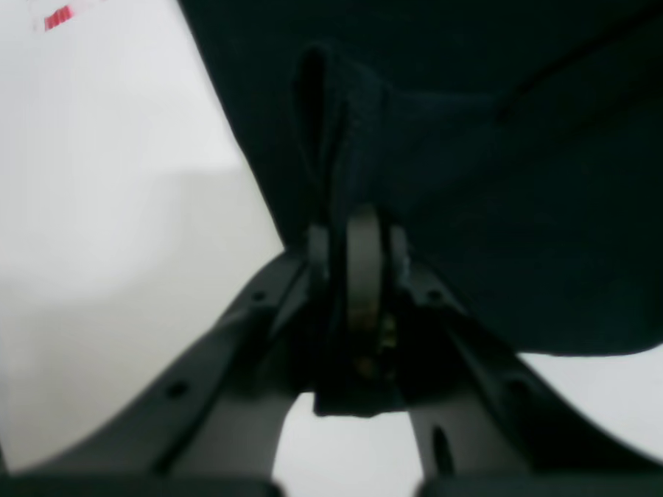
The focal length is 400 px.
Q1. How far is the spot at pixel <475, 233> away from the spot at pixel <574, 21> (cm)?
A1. It comes to 9.0 centimetres.

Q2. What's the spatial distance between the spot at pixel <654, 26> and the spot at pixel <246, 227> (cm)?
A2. Roughly 19.2 centimetres.

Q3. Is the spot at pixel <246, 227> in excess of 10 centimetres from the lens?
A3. Yes

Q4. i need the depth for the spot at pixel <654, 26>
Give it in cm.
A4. Roughly 14.1 centimetres.

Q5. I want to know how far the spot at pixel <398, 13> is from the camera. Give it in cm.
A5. It's 17.6 centimetres away.

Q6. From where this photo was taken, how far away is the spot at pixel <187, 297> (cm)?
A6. It's about 23.2 centimetres away.

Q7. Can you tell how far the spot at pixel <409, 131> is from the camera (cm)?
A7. It's about 16.0 centimetres away.

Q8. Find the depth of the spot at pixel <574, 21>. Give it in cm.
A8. Roughly 15.0 centimetres.

